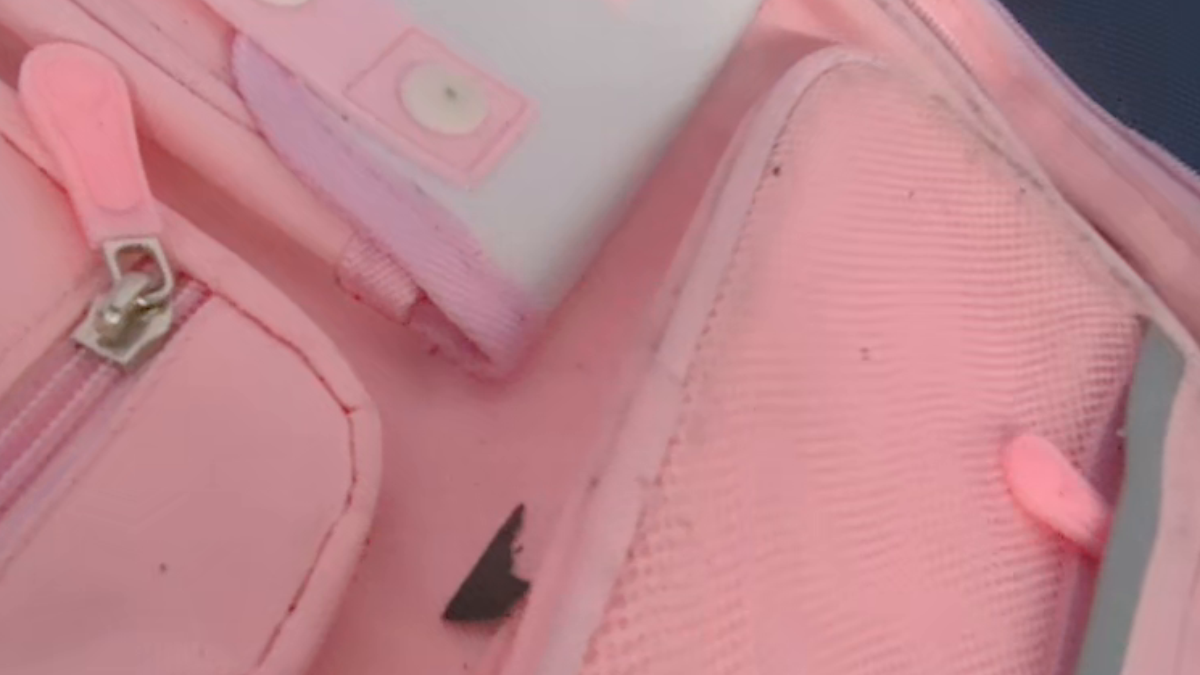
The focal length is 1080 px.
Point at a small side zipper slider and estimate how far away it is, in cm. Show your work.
Pixel: (76, 95)
Edge pixels: (65, 42), (138, 363)
Size in pixels = sqrt((138 - 65)**2 + (363 - 42)**2) = 329 px
Actual size ~ 5.1 cm
Depth = focal length * actual size / size in pixels = 1080 * 5.1 / 329 = 16.7 cm
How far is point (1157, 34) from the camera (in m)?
0.283
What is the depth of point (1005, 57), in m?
0.254
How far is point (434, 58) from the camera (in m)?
0.200
